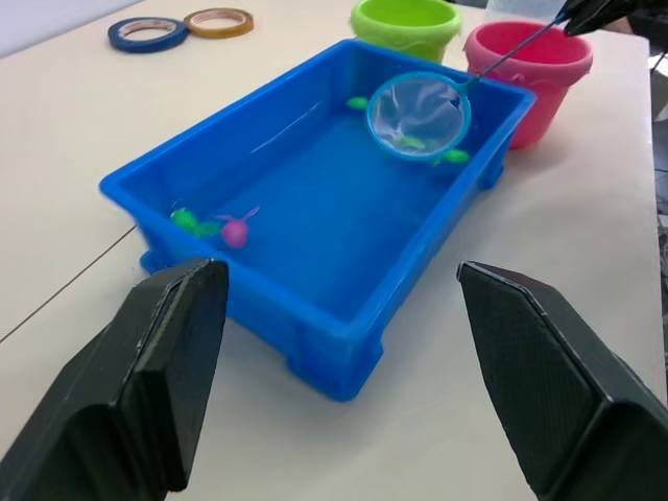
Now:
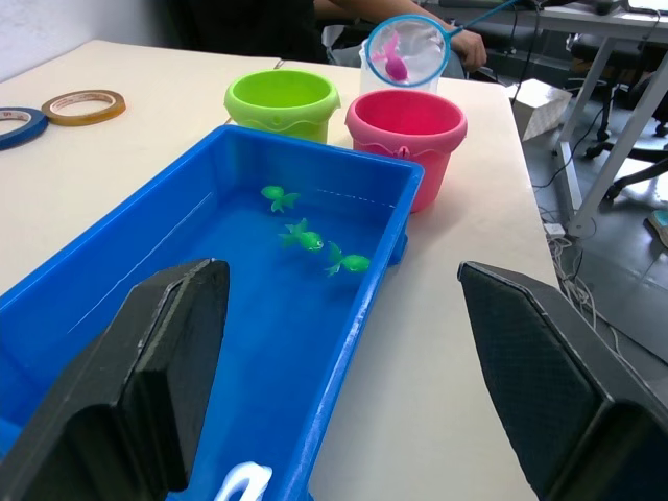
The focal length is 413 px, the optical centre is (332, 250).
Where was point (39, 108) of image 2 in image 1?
[181, 19]
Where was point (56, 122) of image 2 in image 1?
[195, 33]
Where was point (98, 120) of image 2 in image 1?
[229, 35]
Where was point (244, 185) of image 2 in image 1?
[356, 100]
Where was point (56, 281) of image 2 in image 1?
[201, 144]
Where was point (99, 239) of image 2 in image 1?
[236, 117]
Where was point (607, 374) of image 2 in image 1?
on the gripper
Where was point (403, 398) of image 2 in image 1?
hidden
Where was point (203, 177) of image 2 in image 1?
[322, 85]
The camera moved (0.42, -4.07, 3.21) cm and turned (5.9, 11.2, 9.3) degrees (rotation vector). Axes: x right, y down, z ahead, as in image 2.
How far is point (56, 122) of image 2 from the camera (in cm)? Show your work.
In image 1: (195, 33)
Lens distortion: small
With the camera's turn undone = (195, 33) rotated by (-5.9, -11.2, -9.3) degrees = (74, 99)
Parallax in y = 99 - 122 = -23 px
Pixels from centre = 99 - 250 = -151 px
Depth = (focal length * move down - pixels from centre * move ahead) / parallax = (413 * (-4.07) - (-151) * 3.21) / (-23) = (-1680.91 - (-484.71)) / (-23) = -1196.2 / (-23) = 52.0 cm
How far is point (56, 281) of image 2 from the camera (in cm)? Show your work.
In image 1: (201, 144)
Lens distortion: small
With the camera's turn undone = (201, 144) rotated by (-5.9, -11.2, -9.3) degrees = (95, 212)
Parallax in y = 212 - 281 = -69 px
Pixels from centre = 212 - 250 = -38 px
Depth = (focal length * move down - pixels from centre * move ahead) / parallax = (413 * (-4.07) - (-38) * 3.21) / (-69) = (-1680.91 - (-121.98)) / (-69) = -1558.93 / (-69) = 22.6 cm
